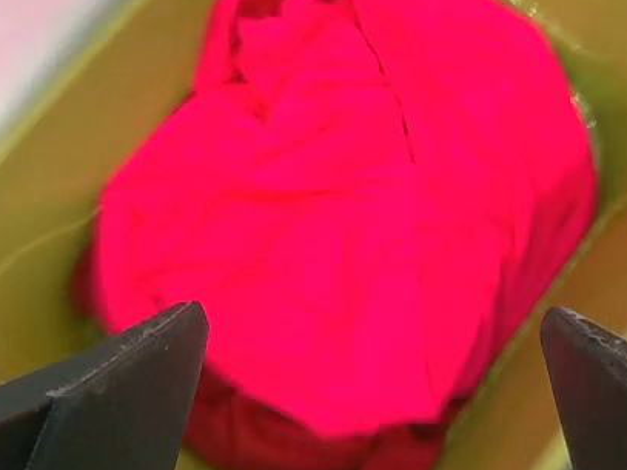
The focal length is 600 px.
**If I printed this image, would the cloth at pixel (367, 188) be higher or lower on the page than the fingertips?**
Higher

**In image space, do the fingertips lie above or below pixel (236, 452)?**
Above

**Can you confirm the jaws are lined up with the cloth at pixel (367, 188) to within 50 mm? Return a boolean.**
False

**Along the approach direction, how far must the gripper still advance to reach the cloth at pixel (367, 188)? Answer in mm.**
173

